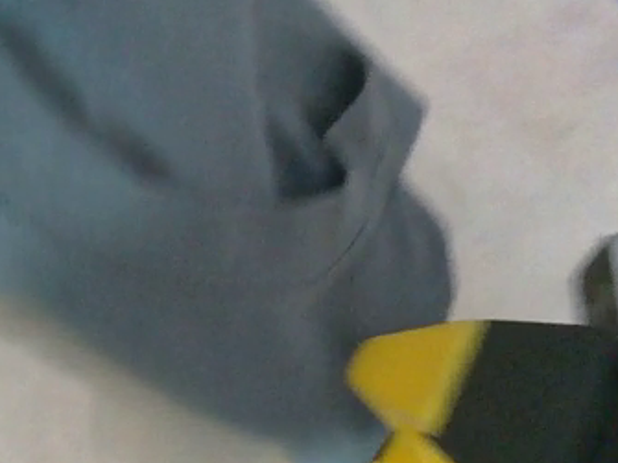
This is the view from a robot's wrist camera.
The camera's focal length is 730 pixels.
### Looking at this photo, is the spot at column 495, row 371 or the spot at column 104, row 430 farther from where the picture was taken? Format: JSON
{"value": "spot at column 104, row 430"}

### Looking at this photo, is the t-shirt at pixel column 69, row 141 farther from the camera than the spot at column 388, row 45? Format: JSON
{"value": false}

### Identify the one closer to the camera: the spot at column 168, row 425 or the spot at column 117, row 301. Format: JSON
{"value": "spot at column 117, row 301"}

